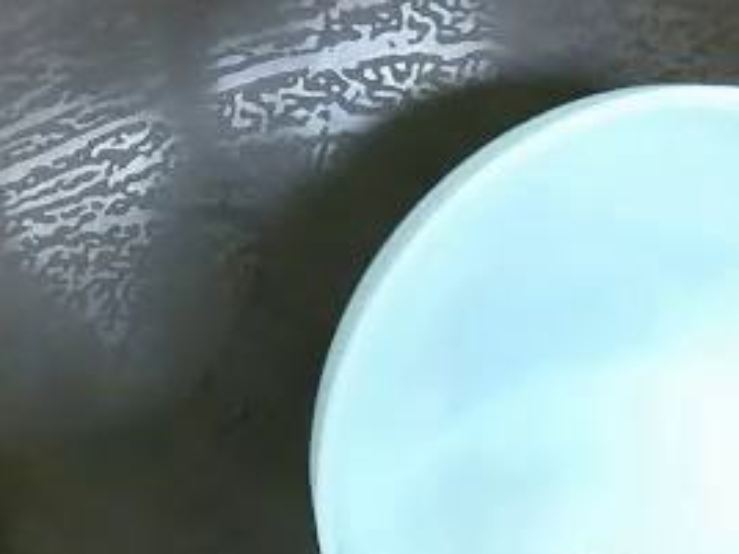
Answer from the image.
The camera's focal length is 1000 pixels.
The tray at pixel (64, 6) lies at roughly 16 cm from the camera.
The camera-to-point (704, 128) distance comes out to 14 cm.
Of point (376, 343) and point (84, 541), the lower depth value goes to point (376, 343).
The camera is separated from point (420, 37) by 18 cm.
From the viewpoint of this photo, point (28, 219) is 17 cm away.
